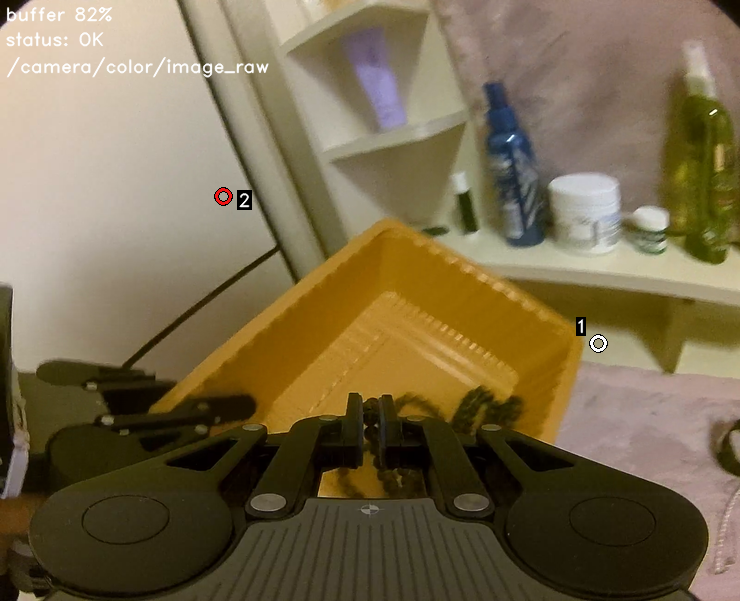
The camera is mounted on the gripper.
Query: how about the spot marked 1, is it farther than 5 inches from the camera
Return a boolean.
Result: True
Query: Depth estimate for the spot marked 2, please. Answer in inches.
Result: Estimated at 18.3 inches.
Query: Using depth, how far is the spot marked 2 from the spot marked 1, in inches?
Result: The distance is about 20.5 inches.
